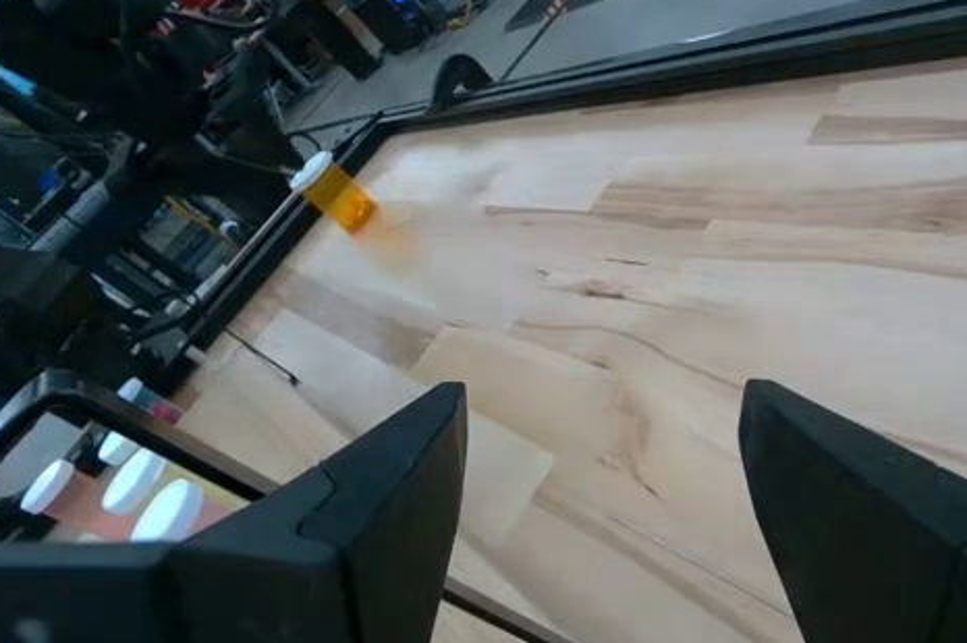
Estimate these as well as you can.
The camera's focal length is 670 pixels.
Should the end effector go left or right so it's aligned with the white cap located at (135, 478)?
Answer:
Compared with the jaws, the white cap located at (135, 478) is off to the left.
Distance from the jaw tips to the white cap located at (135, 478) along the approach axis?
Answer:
Only counting the approach direction, the white cap located at (135, 478) is forward of the fingertip plane by 12.2 cm.
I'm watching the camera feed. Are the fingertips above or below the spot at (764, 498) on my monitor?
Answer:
The fingertips appear above the spot at (764, 498) in the image.
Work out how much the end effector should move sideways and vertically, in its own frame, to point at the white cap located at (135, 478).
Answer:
To center the white cap located at (135, 478) on the tool axis, the gripper moves 16.9 cm to the left and 10.3 cm down.
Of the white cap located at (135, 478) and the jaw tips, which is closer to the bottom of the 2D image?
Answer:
The white cap located at (135, 478) is closer to the bottom edge than the jaw tips.
